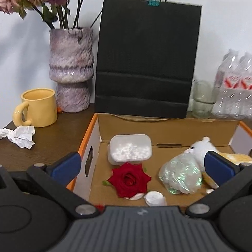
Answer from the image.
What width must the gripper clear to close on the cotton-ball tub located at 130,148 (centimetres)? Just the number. 4.4
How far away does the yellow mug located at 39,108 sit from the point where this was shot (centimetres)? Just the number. 43.2
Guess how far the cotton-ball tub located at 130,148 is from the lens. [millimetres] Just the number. 294
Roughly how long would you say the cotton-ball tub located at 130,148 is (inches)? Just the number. 2.7
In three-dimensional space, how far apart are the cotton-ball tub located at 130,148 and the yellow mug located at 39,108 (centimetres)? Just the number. 28.0
